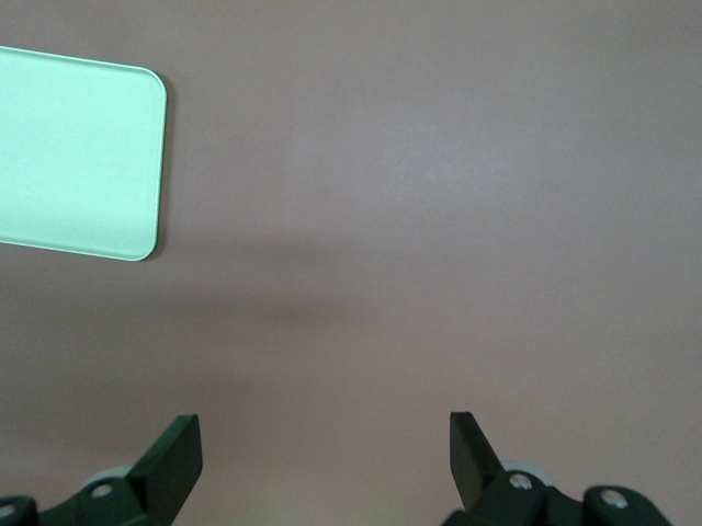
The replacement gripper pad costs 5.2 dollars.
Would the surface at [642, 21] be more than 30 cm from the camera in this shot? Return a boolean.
true
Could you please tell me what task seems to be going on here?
Possibly tabletop object handling
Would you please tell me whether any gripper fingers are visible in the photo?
Yes, two gripper fingers are visible.
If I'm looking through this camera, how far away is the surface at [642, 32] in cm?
55.1 cm
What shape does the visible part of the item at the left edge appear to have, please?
Rectangular with rounded corners
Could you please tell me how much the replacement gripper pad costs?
The replacement gripper pad costs 5.2 dollars.
